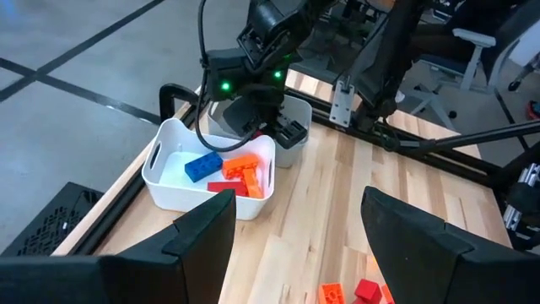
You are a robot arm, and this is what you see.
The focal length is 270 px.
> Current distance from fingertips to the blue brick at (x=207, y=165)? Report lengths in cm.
40.6 centimeters
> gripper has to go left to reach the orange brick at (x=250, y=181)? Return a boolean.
true
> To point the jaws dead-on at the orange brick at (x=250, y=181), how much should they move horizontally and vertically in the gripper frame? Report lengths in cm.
left: 5.0 centimeters / down: 15.2 centimeters
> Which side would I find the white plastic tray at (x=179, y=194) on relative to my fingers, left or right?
left
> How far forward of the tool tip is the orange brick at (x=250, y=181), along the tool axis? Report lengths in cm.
33.8 centimeters
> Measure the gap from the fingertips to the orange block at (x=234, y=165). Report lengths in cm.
39.6 centimeters
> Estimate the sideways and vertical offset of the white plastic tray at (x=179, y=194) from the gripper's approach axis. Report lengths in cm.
left: 15.1 centimeters / down: 14.1 centimeters
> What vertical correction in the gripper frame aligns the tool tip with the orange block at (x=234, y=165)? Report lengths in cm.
down: 13.3 centimeters
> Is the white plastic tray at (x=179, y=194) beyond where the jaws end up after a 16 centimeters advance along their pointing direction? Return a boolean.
true
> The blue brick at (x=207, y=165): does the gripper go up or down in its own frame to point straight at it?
down
